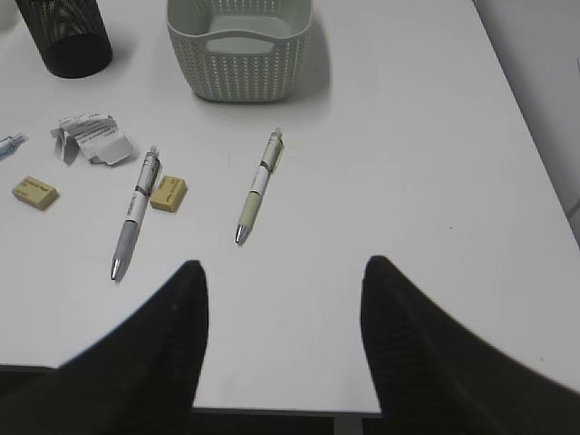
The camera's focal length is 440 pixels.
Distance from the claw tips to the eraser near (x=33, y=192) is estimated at 0.362 m.
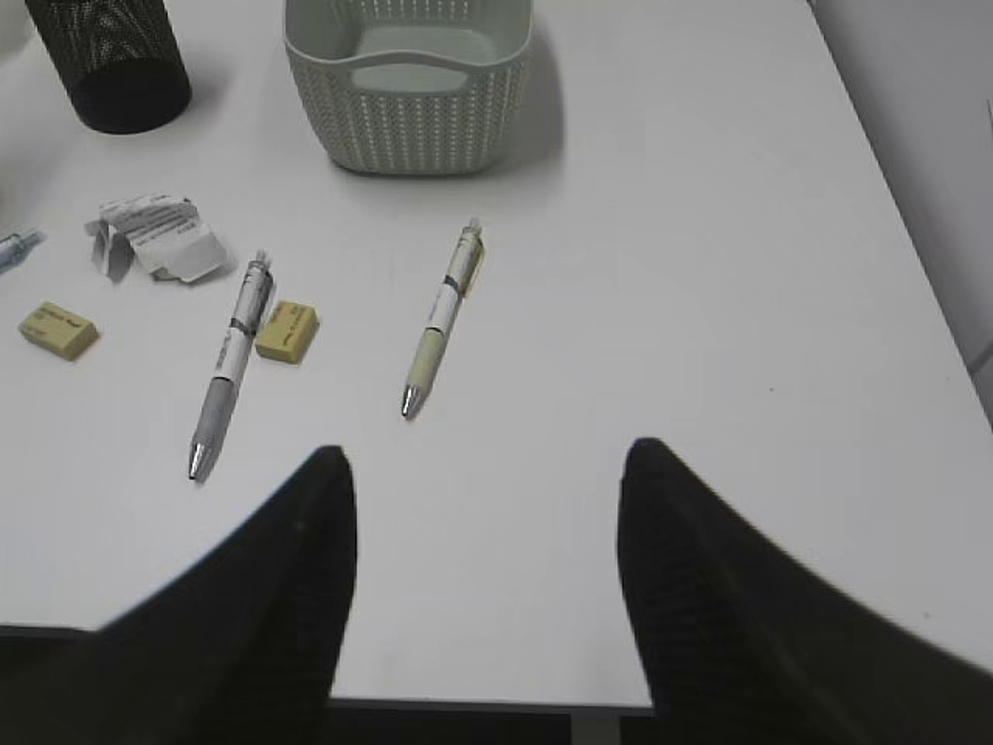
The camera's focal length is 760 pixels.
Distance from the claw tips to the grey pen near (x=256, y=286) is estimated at 0.337 m.
